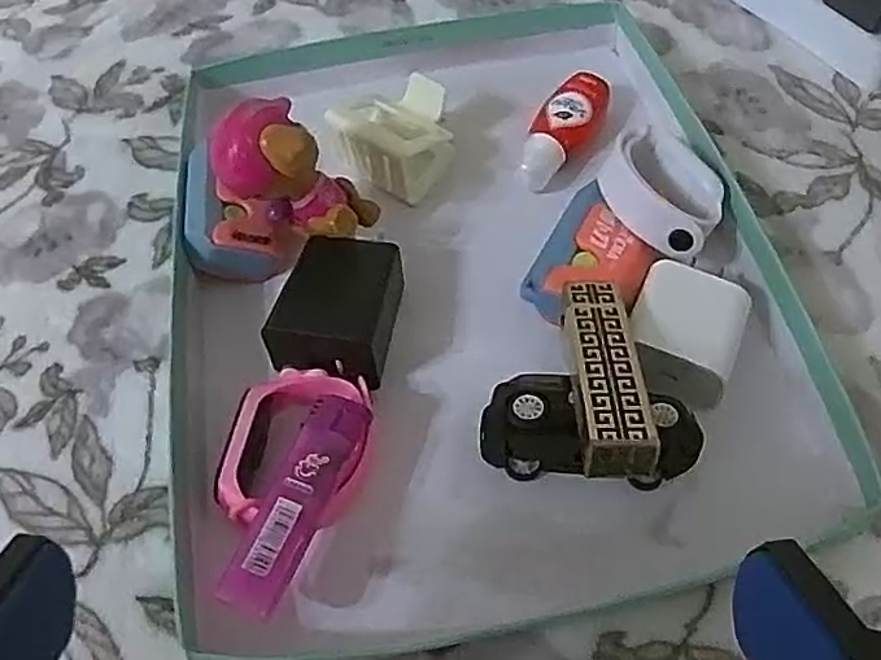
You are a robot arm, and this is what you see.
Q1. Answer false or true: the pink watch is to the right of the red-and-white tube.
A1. false

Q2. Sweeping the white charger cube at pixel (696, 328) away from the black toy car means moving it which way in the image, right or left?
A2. right

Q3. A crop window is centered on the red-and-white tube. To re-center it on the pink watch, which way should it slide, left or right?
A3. left

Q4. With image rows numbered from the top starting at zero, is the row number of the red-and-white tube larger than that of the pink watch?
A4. no

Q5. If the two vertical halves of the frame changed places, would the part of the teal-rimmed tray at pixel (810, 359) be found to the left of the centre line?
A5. yes

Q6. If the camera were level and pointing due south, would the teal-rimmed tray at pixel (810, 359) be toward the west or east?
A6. west

